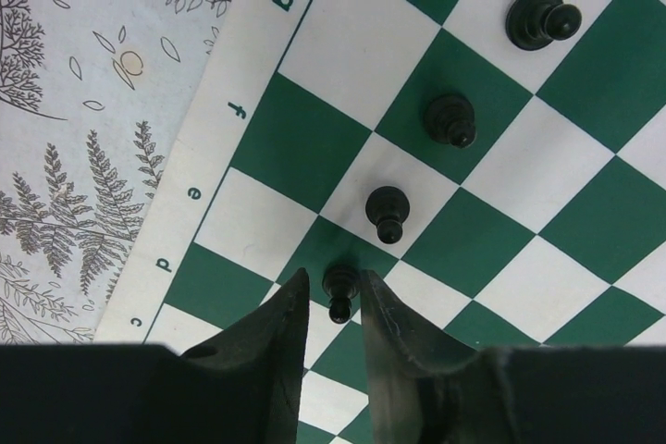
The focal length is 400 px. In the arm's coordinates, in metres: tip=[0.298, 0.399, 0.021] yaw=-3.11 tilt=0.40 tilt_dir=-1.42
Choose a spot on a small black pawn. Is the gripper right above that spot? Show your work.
Small black pawn: pixel (387, 203)
Going straight down, the gripper lands at: (337, 259)
Error right in the image ≈ 0.018 m
Error up in the image ≈ 0.027 m
Image right, in the arm's axes = (cos(yaw), sin(yaw)) = (cos(-3.11), sin(-3.11)) = (-1.000, -0.032)
Image up, in the arm's axes = (-sin(yaw), cos(yaw)) = (0.032, -1.000)
Move = error right × image right + error up × image up = 0.018 × (-1.000, -0.032) + 0.027 × (0.032, -1.000) = (-0.017, -0.028) m
Target = tip + move = (0.298, 0.399) + (-0.017, -0.028) = (0.281, 0.371) m
Length of the move = √((-0.017)² + (-0.028)²) = 0.033 m
Lined up (within 0.02 m)? 0.033 ≥ 0.02, so no
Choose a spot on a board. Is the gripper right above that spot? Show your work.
Board: pixel (561, 247)
Going straight down, the gripper lands at: (337, 259)
Error right in the image ≈ 0.086 m
Error up in the image ≈ 0.007 m
Image right, in the arm's axes = (cos(yaw), sin(yaw)) = (cos(-3.11), sin(-3.11)) = (-1.000, -0.032)
Image up, in the arm's axes = (-sin(yaw), cos(yaw)) = (0.032, -1.000)
Move = error right × image right + error up × image up = 0.086 × (-1.000, -0.032) + 0.007 × (0.032, -1.000) = (-0.086, -0.010) m
Target = tip + move = (0.298, 0.399) + (-0.086, -0.010) = (0.212, 0.389) m
Length of the move = √((-0.086)² + (-0.010)²) = 0.087 m
Lined up (within 0.02 m)? 0.087 ≥ 0.02, so no
